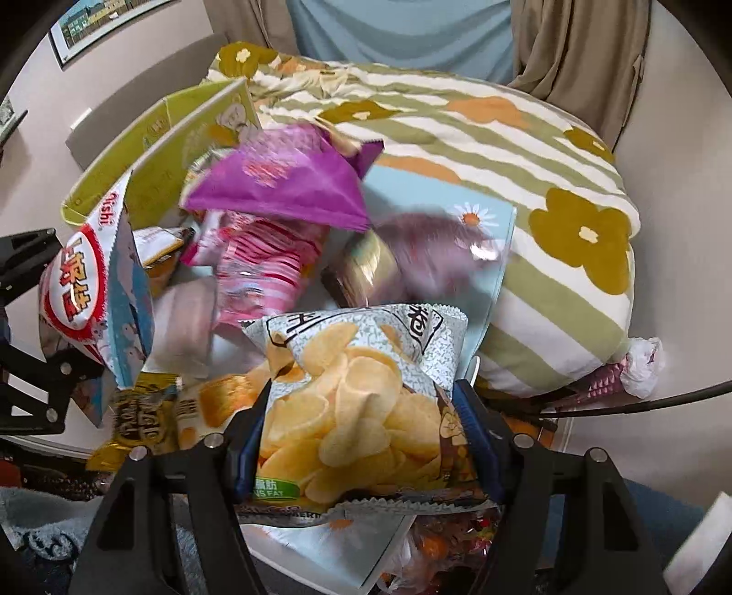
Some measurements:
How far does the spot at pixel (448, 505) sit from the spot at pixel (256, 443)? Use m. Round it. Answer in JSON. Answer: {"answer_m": 0.06}
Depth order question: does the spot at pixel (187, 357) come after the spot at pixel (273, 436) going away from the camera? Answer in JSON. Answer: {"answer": true}
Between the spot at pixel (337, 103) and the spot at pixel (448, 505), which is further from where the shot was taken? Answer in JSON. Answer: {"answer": "spot at pixel (337, 103)"}
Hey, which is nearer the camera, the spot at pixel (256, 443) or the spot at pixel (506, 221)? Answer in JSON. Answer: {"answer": "spot at pixel (256, 443)"}
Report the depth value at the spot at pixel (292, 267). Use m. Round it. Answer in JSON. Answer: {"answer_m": 0.19}
